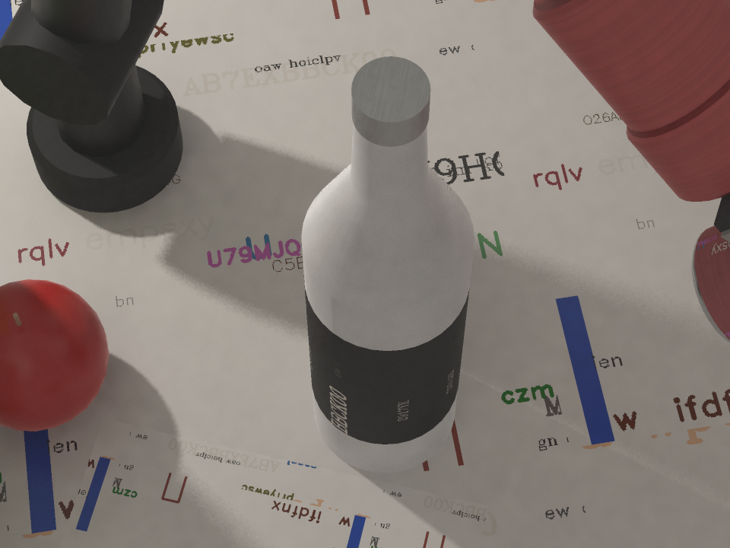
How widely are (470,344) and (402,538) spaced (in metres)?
0.117

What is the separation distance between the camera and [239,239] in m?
0.952

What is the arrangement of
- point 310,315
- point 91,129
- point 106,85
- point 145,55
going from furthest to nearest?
1. point 145,55
2. point 91,129
3. point 106,85
4. point 310,315

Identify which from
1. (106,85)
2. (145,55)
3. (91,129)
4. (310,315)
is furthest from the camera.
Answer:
(145,55)

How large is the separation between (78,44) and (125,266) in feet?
0.500

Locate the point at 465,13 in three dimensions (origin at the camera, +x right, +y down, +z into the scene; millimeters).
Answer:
(61, -158, 1025)

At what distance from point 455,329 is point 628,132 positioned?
0.393 ft

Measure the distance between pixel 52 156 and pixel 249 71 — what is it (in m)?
0.137

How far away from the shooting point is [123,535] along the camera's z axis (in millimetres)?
870

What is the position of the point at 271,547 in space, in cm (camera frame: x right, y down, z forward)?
(-4.8, 14.1, 86.7)

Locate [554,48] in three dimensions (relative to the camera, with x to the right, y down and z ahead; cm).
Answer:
(11.4, -13.5, 101.3)

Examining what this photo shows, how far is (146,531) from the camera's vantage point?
871mm

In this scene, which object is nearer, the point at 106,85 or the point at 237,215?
the point at 106,85

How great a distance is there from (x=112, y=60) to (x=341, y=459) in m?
0.238

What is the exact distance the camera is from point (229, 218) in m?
0.958

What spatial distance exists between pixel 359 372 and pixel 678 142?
0.179m

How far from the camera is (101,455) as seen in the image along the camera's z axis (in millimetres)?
891

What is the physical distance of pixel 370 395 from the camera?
798 mm

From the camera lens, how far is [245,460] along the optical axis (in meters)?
0.889

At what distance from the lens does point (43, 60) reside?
0.840 metres

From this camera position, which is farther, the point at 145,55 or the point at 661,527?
the point at 145,55

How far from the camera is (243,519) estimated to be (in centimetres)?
87.4
